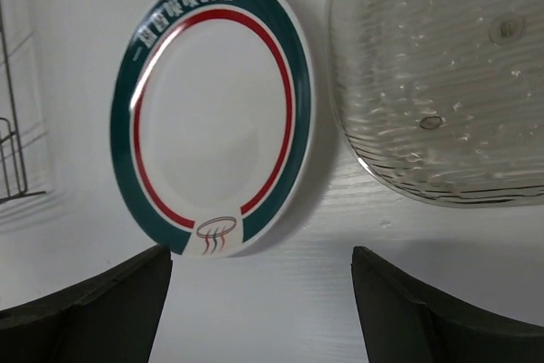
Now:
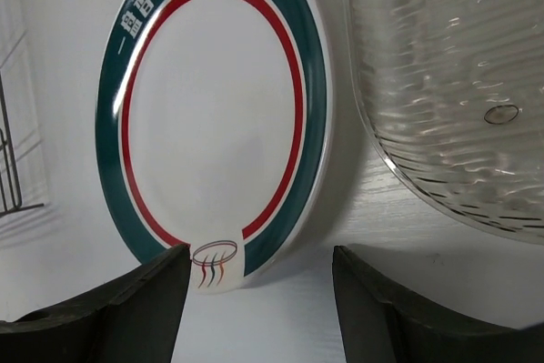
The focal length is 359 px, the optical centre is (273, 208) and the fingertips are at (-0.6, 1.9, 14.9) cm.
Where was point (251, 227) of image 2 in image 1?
[248, 205]
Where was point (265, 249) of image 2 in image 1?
[259, 222]
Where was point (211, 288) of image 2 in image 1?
[214, 254]
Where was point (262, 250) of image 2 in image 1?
[257, 223]
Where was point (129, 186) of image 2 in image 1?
[139, 173]
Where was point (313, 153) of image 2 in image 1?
[299, 148]
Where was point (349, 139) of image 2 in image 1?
[326, 137]
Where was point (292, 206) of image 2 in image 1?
[282, 188]
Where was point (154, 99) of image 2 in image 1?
[165, 99]
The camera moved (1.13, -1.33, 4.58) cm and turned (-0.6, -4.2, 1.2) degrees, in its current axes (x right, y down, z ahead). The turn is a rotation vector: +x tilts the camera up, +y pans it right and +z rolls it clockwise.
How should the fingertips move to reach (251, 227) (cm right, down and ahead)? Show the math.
Match in image 1: (248, 205)
Lens distortion: small
Without the rotation = (248, 205) rotated by (0.6, 4.2, -1.2) degrees = (274, 201)
Parallax in y = 201 − 227 = -26 px
Pixels from centre = 201 − 208 = -7 px
Depth = (focal length × move down − pixels from centre × move ahead) / parallax = (359 × (-1.33) − (-7) × 4.58) / (-26) = (-477.47 − (-32.06)) / (-26) = -445.41 / (-26) = 17.1 cm
Right of the camera = (x − centre x) × depth / focal length = (251 − 273) × 17.1 / 359 = -1.0 cm
Down from the camera = (y − centre y) × depth / focal length = (227 − 208) × 17.1 / 359 = 0.9 cm
From the fingertips = (right, down, depth) − fingertips = (-1.0, 0.9, 17.1) − (-0.6, 1.9, 14.9) = (-0.4, -1.0, 2.2) cm
Is that point where the fingertips would close? no
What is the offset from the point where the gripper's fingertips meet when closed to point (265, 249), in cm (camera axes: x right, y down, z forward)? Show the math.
Match in image 1: (259, 222)
Lens distortion: small
Without the rotation = (259, 222) rotated by (0.6, 4.2, -1.2) degrees = (286, 218)
Parallax in y = 218 − 249 = -31 px
Pixels from centre = 218 − 208 = 10 px
Depth = (focal length × move down − pixels from centre × move ahead) / parallax = (359 × (-1.33) − 10 × 4.58) / (-31) = (-477.47 − 45.8) / (-31) = -523.27 / (-31) = 16.9 cm
Right of the camera = (x − centre x) × depth / focal length = (265 − 273) × 16.9 / 359 = -0.4 cm
Down from the camera = (y − centre y) × depth / focal length = (249 − 208) × 16.9 / 359 = 1.9 cm
From the fingertips = (right, down, depth) − fingertips = (-0.4, 1.9, 16.9) − (-0.6, 1.9, 14.9) = (0.2, 0.0, 2.0) cm
Is that point where the fingertips would close? maybe
